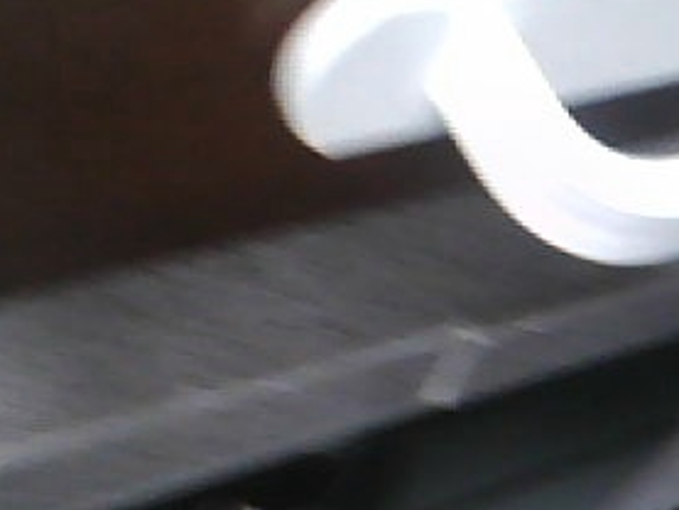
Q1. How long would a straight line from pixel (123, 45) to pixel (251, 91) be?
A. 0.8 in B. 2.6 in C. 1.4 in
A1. A

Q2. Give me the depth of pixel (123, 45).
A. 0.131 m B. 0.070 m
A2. A

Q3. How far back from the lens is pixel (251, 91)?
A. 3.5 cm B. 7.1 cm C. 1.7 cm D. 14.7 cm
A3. D

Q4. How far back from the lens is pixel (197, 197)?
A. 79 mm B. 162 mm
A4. B

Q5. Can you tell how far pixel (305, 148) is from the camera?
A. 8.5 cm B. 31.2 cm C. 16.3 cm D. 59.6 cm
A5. C

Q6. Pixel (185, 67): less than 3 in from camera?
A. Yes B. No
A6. B

